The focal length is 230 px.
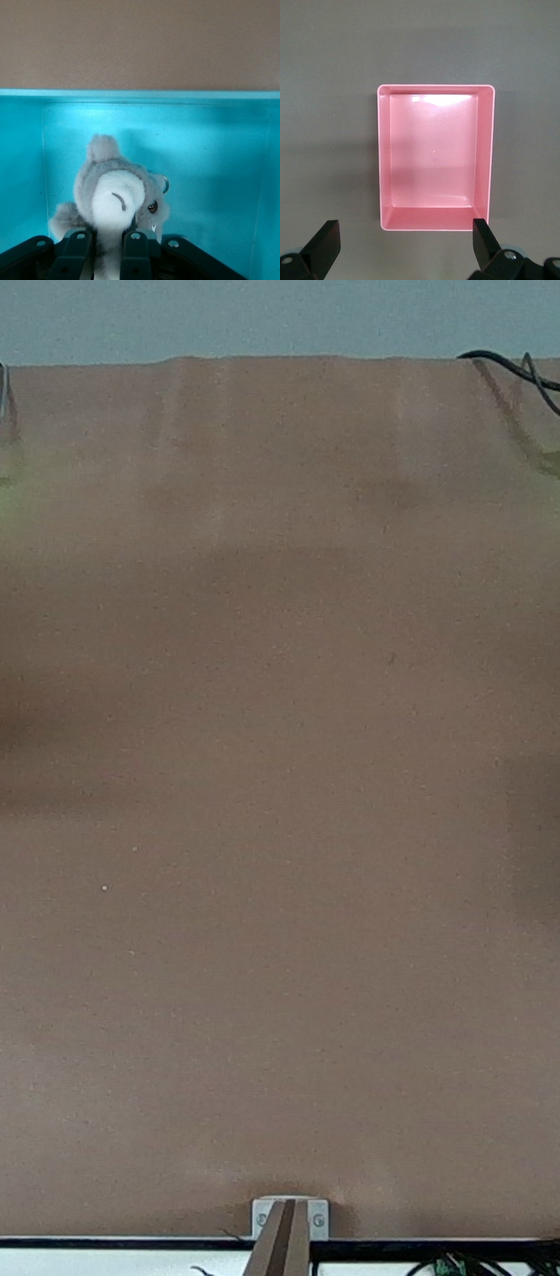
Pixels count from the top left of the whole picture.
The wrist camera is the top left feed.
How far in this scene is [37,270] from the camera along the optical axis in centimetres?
10.3

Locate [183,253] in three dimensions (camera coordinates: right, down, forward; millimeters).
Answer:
(20, 52, 104)

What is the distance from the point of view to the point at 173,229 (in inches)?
9.38

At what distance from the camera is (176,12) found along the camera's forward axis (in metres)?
0.202

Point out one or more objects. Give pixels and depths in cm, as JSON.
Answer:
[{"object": "grey-and-white plush toy", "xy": [112, 196], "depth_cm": 12.7}]

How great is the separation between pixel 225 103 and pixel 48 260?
18.5 centimetres

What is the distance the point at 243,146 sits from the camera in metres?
0.219

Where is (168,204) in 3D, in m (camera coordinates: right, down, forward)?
(0.029, 0.066, 0.233)

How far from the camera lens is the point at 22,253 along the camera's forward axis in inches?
3.98

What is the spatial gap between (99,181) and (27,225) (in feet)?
0.396

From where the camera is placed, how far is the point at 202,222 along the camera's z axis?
0.235 metres

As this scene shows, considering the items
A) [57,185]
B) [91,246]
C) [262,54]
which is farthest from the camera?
[57,185]

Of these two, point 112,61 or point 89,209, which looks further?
point 112,61

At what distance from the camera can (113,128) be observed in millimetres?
222

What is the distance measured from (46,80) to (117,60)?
2.90 inches

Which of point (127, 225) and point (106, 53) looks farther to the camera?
point (106, 53)

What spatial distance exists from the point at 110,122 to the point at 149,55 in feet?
0.238

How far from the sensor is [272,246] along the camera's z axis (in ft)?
0.684
